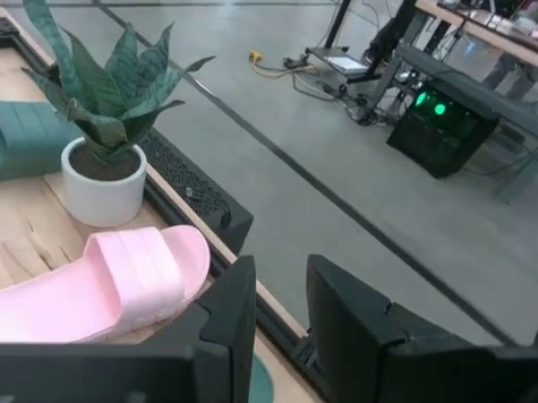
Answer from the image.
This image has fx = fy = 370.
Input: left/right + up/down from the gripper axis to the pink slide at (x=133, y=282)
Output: left 118 millimeters, then down 135 millimeters
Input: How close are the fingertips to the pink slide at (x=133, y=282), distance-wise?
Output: ~271 millimeters
